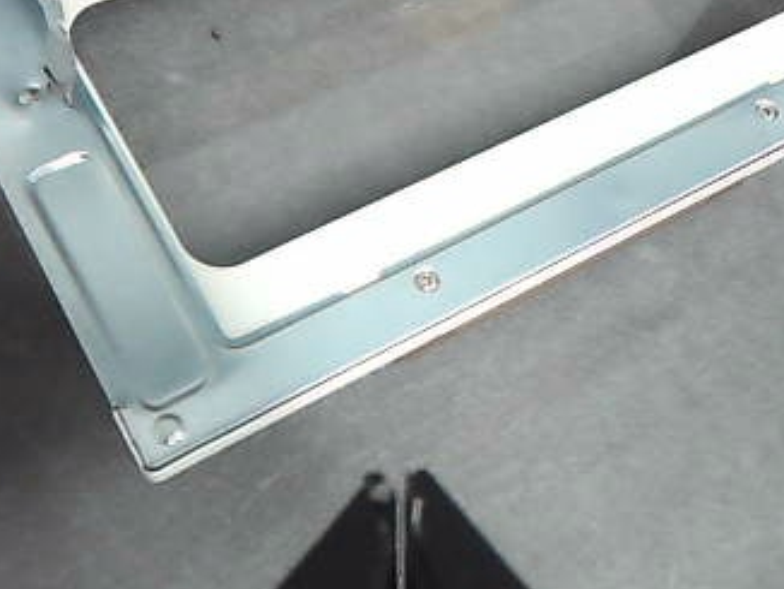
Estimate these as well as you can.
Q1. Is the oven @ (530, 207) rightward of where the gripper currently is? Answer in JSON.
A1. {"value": true}

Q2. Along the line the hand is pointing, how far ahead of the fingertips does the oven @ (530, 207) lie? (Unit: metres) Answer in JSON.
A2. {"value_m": 0.176}

